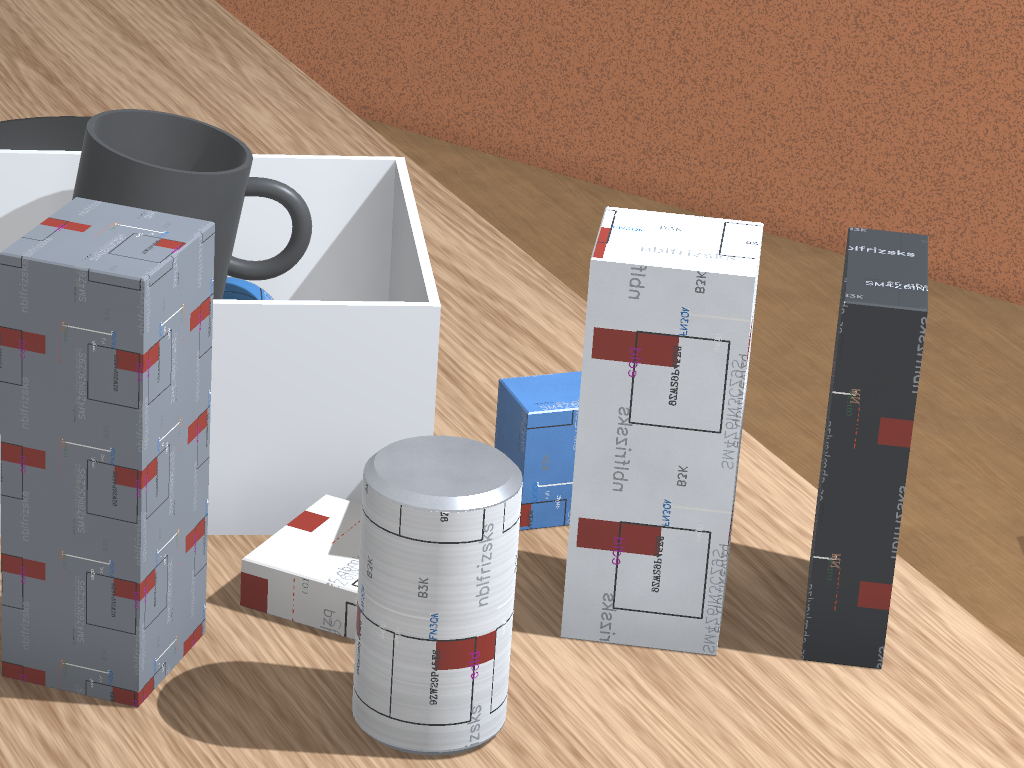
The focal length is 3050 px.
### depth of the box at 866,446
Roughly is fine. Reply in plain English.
Maybe 1.3 m.

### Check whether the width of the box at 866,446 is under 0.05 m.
Yes

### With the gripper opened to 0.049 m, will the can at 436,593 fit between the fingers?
No

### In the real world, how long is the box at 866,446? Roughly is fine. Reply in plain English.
0.2 m.

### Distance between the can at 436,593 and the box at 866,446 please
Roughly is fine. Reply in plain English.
Looks like 0.2 m.

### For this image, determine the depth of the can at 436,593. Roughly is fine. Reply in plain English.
The can at 436,593 sits about 1.2 m away.

